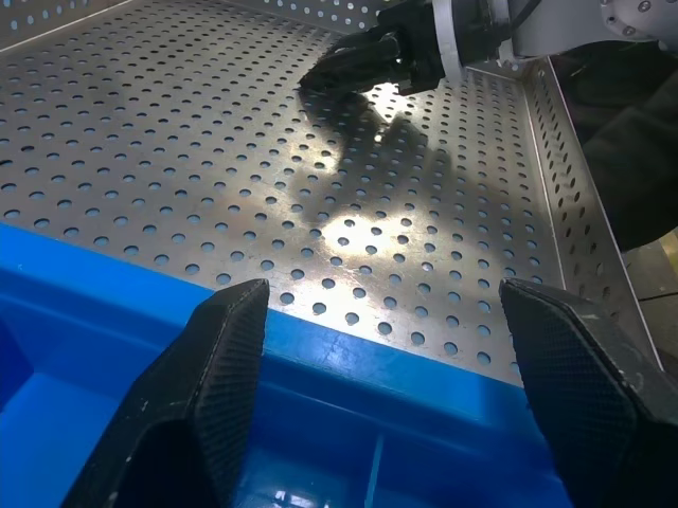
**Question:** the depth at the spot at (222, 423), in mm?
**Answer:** Roughly 70 mm from the viewpoint.

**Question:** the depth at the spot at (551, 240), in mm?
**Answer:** Roughly 254 mm from the viewpoint.

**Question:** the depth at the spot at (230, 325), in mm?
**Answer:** Roughly 77 mm from the viewpoint.

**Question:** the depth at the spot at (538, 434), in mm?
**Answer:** Roughly 91 mm from the viewpoint.

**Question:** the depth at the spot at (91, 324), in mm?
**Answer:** Roughly 109 mm from the viewpoint.

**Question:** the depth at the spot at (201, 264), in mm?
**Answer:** Roughly 192 mm from the viewpoint.

